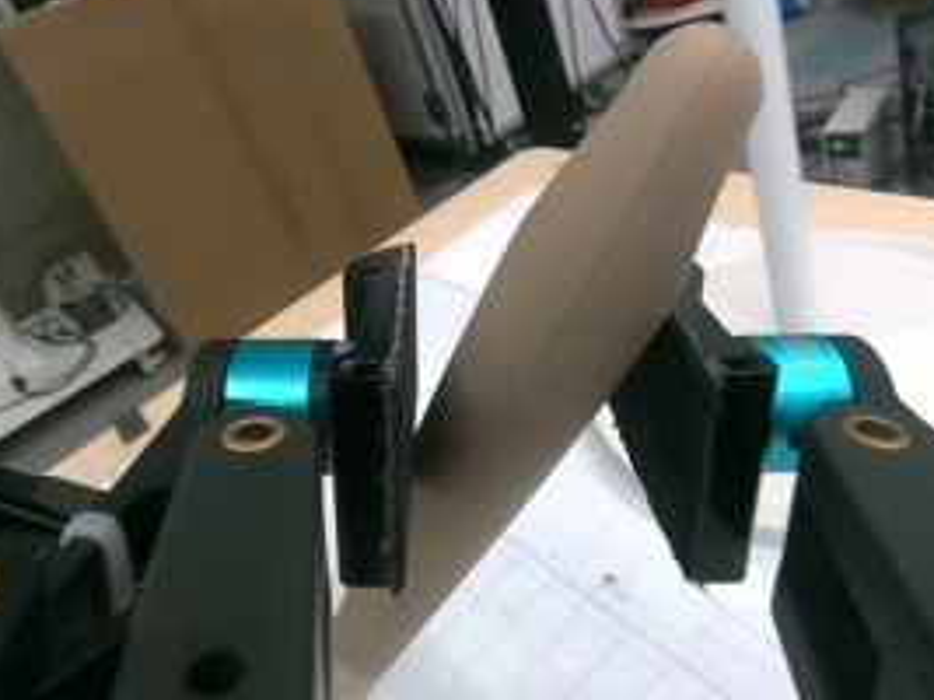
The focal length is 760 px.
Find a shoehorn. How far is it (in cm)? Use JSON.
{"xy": [624, 190], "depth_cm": 8.2}
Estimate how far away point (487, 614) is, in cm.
31.2
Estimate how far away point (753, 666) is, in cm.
25.9
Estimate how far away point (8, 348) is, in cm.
190.1
